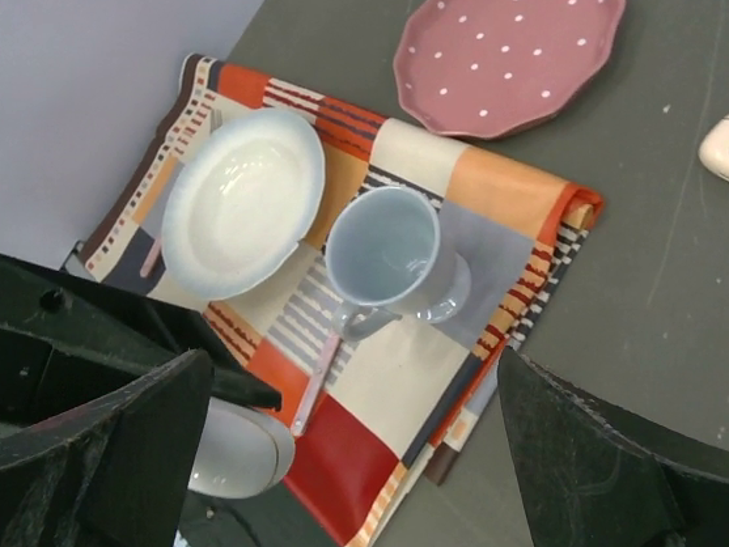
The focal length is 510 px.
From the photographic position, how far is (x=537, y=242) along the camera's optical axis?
1.221ft

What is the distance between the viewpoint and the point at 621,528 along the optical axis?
79mm

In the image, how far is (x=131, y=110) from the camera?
67.6cm

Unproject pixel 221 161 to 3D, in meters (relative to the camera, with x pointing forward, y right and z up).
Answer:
(0.560, -0.155, 0.121)

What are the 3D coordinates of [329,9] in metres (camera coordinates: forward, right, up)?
(0.604, -0.041, 0.307)

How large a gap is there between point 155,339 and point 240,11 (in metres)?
0.65

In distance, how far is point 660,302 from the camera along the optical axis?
0.34 metres

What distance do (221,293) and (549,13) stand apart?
1.253 feet

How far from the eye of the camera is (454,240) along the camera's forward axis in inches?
16.67

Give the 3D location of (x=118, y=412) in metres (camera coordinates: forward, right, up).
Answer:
(0.094, -0.046, -0.026)

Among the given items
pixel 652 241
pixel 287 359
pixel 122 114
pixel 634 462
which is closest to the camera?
pixel 634 462

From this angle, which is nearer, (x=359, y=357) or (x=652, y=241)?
(x=652, y=241)

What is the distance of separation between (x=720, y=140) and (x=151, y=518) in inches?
15.09

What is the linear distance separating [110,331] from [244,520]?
0.33m

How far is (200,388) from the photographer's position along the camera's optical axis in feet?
0.45

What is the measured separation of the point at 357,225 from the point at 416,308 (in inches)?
2.92

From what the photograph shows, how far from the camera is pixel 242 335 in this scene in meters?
0.50

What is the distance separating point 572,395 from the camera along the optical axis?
10.6cm

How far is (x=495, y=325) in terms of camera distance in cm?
37.6

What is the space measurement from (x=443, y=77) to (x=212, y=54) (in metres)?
0.39

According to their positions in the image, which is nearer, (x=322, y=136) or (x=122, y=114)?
(x=322, y=136)

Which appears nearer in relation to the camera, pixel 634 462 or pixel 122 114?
pixel 634 462

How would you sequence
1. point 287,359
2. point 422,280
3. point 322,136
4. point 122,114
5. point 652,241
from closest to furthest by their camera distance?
1. point 422,280
2. point 652,241
3. point 287,359
4. point 322,136
5. point 122,114
